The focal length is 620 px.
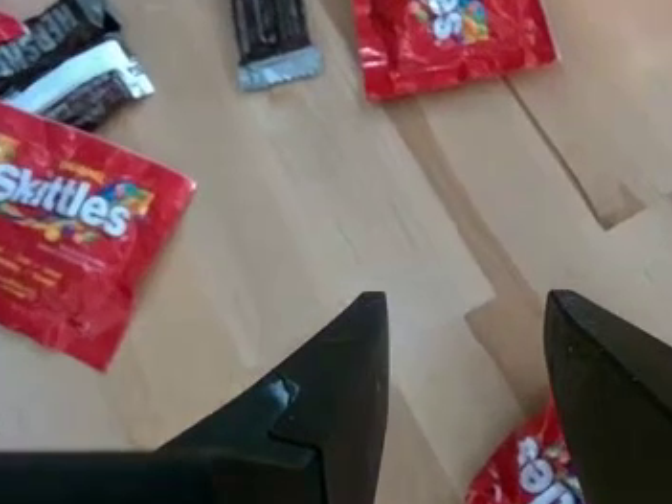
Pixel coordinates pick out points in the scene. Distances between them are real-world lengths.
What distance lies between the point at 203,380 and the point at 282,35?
127 mm

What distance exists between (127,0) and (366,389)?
9.31 inches

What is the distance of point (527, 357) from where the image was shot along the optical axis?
201 mm

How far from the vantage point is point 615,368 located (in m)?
0.08

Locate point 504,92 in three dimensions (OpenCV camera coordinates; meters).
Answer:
(0.062, -0.059, 0.221)

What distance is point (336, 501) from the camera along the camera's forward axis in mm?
65

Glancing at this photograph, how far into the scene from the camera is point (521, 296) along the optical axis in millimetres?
205

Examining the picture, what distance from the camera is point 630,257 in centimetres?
20.0

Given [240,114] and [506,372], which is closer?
[506,372]

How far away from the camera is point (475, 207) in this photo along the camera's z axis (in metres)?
0.21

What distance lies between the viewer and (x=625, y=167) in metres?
0.21

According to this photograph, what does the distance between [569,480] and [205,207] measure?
0.15 meters

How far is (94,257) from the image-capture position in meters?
0.23

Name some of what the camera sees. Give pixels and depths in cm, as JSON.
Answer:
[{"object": "red pack", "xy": [533, 501], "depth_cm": 18.2}]

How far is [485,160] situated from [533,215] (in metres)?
0.03

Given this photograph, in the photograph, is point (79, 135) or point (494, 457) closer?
point (494, 457)

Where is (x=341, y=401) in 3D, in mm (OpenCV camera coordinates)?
(1, 16, 68)

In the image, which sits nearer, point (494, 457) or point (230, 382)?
point (494, 457)
